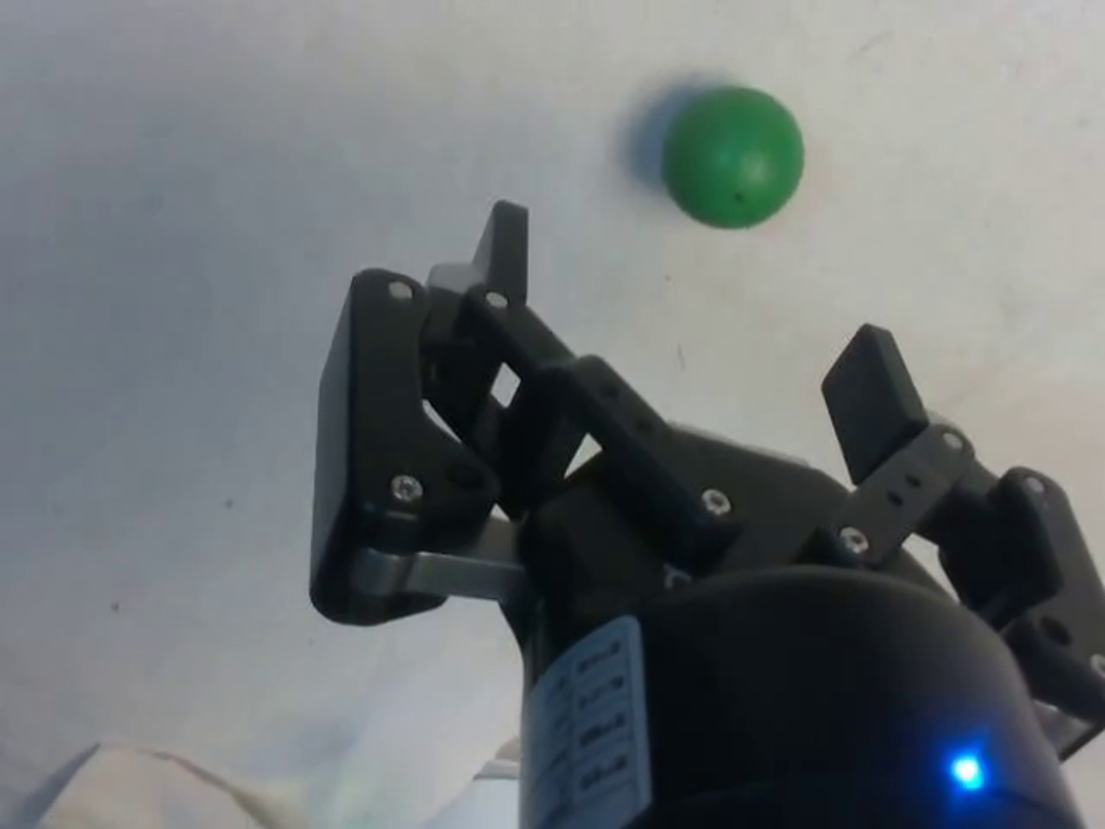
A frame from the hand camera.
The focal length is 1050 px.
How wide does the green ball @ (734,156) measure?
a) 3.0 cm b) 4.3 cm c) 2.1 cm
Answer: b)
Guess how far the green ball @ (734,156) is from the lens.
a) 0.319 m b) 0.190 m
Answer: a)
